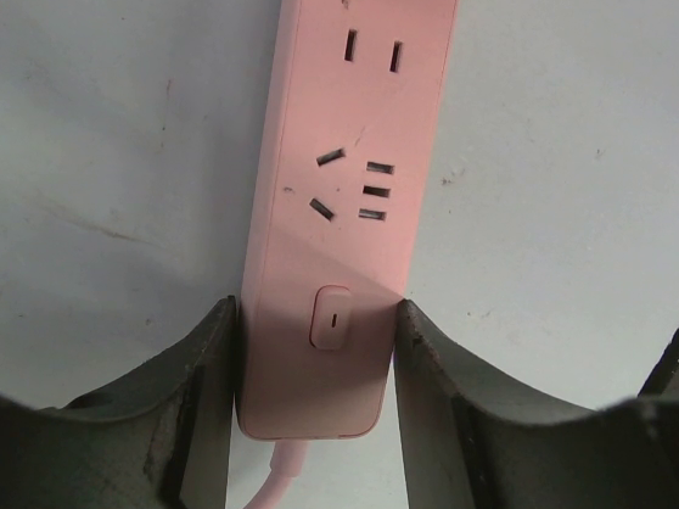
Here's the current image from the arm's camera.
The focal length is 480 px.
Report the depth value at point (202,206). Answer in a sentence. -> Relative to the camera, point (202,206) sits at a depth of 144 millimeters.
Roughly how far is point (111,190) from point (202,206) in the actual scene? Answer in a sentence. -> Point (111,190) and point (202,206) sit about 26 millimeters from each other.
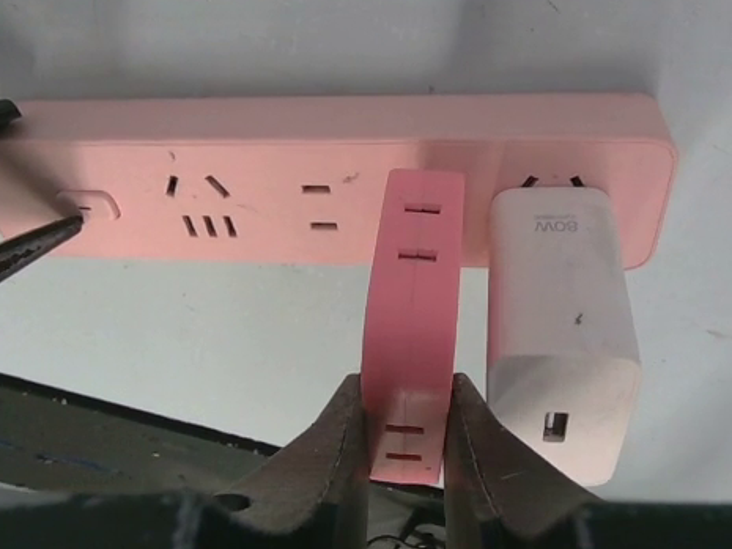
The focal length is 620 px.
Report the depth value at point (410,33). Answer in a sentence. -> Relative to the camera, point (410,33) sits at a depth of 163 millimeters.
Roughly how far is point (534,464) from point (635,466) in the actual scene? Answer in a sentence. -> Point (534,464) and point (635,466) sit about 238 millimeters from each other.
